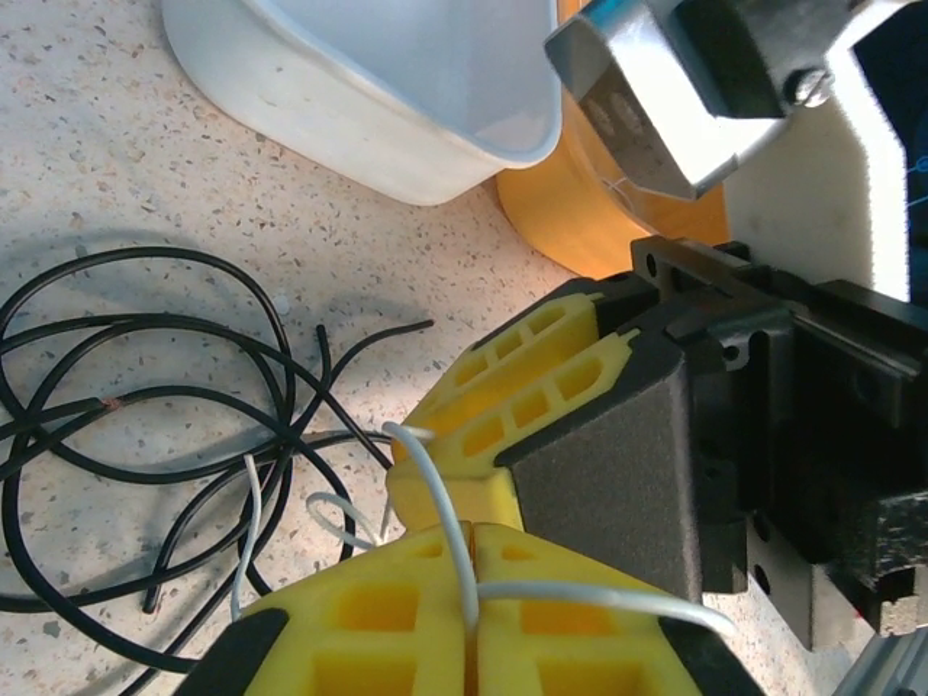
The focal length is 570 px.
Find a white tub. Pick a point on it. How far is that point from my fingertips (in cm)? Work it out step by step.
Where the fingertips would meet: at (471, 554), depth ~ 9.3 cm
White tub: at (295, 65), depth ~ 17.8 cm
Forward = object depth - fingertip depth = 17.8 - 9.3 = 8.5 cm
Right of the fingertips ~ -5.5 cm
Down from the fingertips ~ -12.4 cm
Straight-line distance = sqrt(forward**2 + right**2 + down**2) = sqrt(8.5**2 + (-5.5)**2 + (-12.4)**2) = 16.0 cm
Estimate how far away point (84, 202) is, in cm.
17.6
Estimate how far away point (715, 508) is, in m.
0.12
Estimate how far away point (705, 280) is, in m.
0.12
